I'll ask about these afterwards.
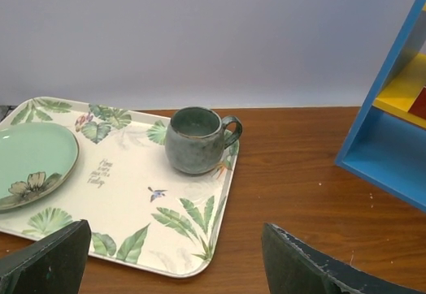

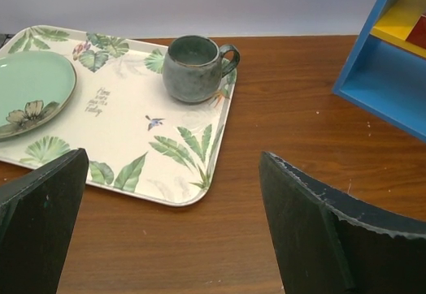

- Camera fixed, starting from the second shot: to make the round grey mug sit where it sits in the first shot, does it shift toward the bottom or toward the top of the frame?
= toward the bottom
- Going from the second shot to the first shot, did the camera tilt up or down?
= up
